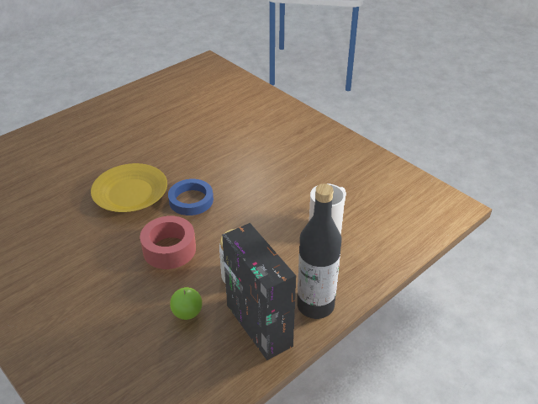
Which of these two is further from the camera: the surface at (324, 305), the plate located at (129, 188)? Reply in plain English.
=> The plate located at (129, 188) is the farther one.
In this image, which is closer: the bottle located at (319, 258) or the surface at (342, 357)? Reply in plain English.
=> The bottle located at (319, 258) sits closer.
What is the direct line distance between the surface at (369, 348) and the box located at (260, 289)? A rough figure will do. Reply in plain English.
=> They're about 1.0m apart.
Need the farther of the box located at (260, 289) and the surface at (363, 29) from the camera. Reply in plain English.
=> The surface at (363, 29), I'd say.
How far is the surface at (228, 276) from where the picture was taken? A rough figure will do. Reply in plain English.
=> 1.2m or so.
